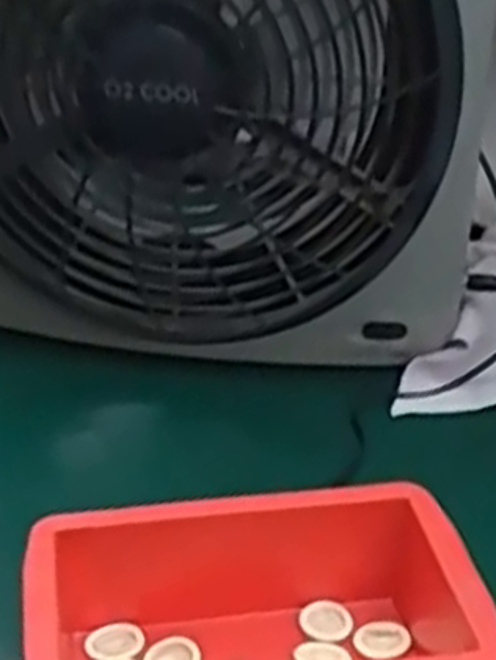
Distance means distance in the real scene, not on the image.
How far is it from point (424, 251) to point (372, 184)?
49 millimetres

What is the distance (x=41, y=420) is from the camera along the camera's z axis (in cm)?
71.0

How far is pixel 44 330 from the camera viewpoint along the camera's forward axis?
2.139 ft

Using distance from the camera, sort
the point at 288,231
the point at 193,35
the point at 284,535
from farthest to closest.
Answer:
the point at 288,231, the point at 193,35, the point at 284,535

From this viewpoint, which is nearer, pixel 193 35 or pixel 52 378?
pixel 193 35

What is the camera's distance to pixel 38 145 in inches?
22.81

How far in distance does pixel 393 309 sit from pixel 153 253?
0.128 m

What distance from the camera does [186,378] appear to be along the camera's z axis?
633mm

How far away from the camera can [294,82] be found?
524mm

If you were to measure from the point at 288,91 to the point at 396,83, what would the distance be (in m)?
0.052

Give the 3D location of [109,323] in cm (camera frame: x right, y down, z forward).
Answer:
(-7.6, -0.3, 62.9)

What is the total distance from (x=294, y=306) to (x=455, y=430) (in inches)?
4.23

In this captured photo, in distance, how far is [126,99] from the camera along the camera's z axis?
20.88 inches

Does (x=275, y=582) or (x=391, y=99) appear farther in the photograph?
(x=391, y=99)

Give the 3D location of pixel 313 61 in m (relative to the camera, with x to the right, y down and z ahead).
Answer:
(0.029, -0.120, 0.521)

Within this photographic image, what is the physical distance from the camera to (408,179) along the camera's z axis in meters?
0.550

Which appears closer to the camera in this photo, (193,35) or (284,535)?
(284,535)

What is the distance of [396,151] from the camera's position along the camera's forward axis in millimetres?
544

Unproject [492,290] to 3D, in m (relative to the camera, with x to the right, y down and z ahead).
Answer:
(0.124, -0.020, 0.587)

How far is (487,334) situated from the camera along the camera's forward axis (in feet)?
1.937

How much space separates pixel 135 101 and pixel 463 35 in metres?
0.149

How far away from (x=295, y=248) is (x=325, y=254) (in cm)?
1.6

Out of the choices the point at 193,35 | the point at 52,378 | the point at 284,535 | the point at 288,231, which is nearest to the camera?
the point at 284,535
